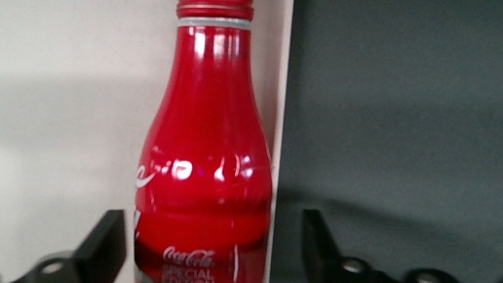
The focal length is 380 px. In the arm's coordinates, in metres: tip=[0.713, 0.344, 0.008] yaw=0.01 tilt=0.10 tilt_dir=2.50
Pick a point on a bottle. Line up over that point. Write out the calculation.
Bottle: at (208, 142)
Where the gripper would land: (208, 223)
Error right in the image ~ 0.003 m
Error up in the image ~ 0.037 m
Image right, in the arm's axes = (cos(yaw), sin(yaw)) = (cos(0.01), sin(0.01)) = (1.000, 0.010)
Image up, in the arm's axes = (-sin(yaw), cos(yaw)) = (-0.010, 1.000)
Move = error right * image right + error up * image up = 0.003 * (1.000, 0.010) + 0.037 * (-0.010, 1.000) = (0.003, 0.037) m
Goal = tip + move = (0.713, 0.344) + (0.003, 0.037) = (0.716, 0.381) m
Distance to move = sqrt(0.003**2 + 0.037**2) = 0.037 m
Lined up to begin with (within 0.02 m)? 0.037 >= 0.02, so no
